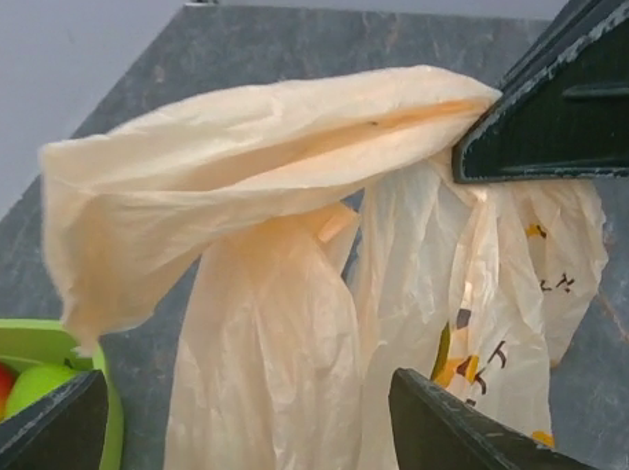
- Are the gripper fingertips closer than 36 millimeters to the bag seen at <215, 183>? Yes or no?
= no
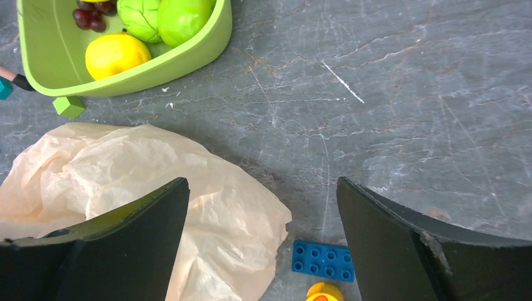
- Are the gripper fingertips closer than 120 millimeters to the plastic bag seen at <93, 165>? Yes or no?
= no
